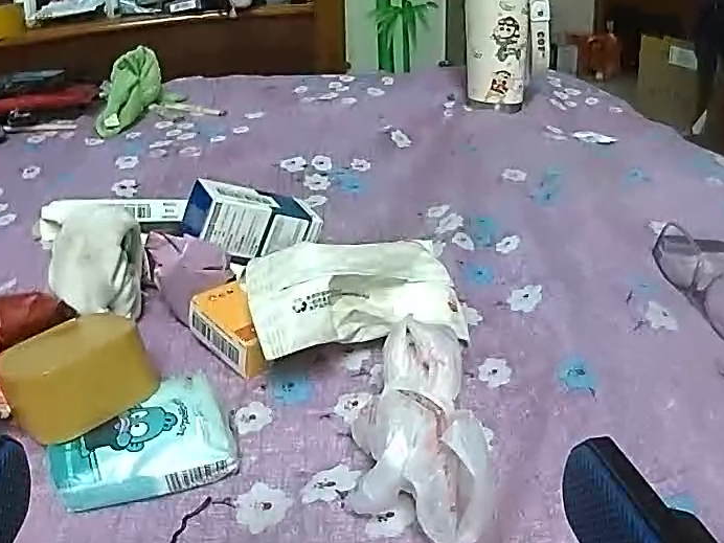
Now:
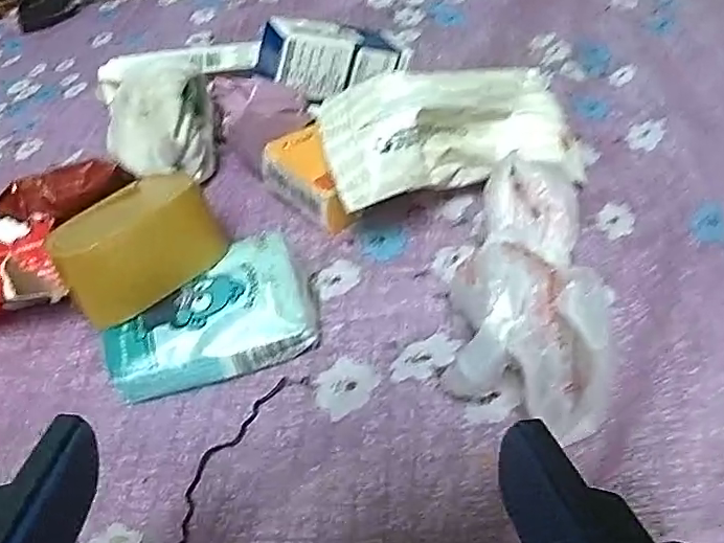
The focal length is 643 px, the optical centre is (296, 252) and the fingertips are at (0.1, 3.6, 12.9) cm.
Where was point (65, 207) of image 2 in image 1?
[9, 333]
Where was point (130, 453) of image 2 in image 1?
out of view
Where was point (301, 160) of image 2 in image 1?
[223, 312]
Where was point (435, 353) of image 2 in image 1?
[339, 480]
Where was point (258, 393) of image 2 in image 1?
[187, 509]
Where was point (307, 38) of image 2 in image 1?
[231, 200]
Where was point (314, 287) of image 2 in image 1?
[233, 422]
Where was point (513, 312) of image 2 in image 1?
[407, 445]
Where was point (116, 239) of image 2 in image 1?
[61, 368]
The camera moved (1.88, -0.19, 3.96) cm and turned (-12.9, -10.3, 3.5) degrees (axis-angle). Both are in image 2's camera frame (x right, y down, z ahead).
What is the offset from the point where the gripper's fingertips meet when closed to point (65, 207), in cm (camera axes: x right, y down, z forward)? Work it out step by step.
In image 1: (9, 333)
Lens distortion: too large to triangulate
Depth ≈ 27.7 cm
Right of the camera ≈ -10.5 cm
Down from the camera ≈ -2.0 cm
From the fingertips = (right, down, depth) − fingertips = (-10.5, -2.0, 27.7) − (0.1, 3.6, 12.9) = (-10.6, -5.6, 14.8) cm
Would the fingertips close on that exact spot? no
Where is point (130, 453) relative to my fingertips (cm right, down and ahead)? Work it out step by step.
In image 1: out of view, so can't triangulate
Depth ≈ 20.4 cm
Right of the camera ≈ -5.6 cm
Down from the camera ≈ 6.8 cm
From the fingertips = (right, down, depth) − fingertips = (-5.6, 6.8, 20.4) − (0.1, 3.6, 12.9) = (-5.7, 3.2, 7.5) cm
Would the fingertips close on that exact spot? no
